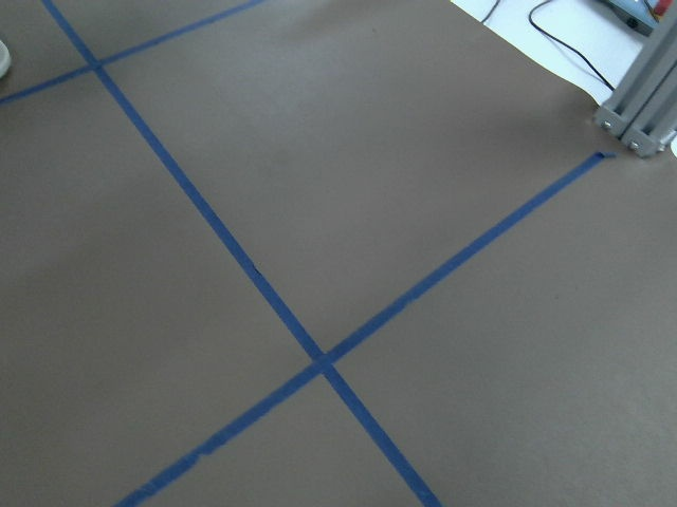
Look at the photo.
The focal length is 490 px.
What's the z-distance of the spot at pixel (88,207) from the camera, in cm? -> approximately 43.1 centimeters
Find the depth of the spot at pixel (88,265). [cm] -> approximately 39.8 centimeters
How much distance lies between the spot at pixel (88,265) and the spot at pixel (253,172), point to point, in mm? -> approximately 164 millimeters
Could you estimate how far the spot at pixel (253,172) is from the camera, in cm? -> approximately 46.3 centimeters
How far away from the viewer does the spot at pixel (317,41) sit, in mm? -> approximately 581 millimeters
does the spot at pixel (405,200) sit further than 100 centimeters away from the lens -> no
